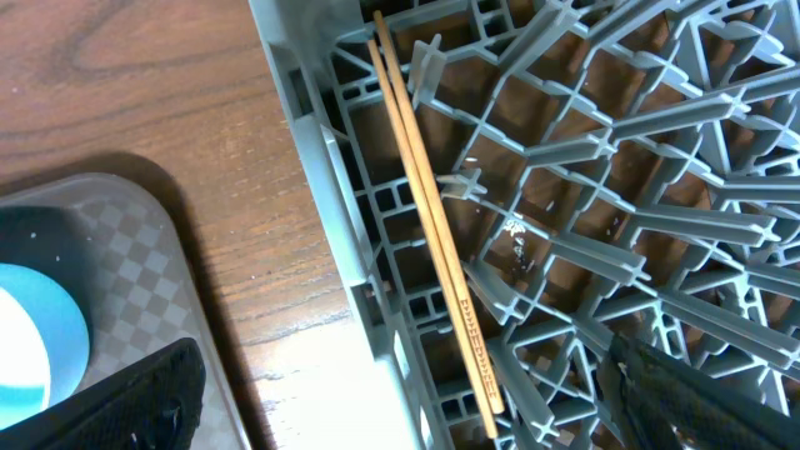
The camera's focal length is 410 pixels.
Q: What advance is still needed to bring the fingertips level with the light blue bowl near [43, 324]?
A: 10.1 cm
Q: In this wrist-cam shot, is the light blue bowl near [43, 324] right of the fingers?
A: no
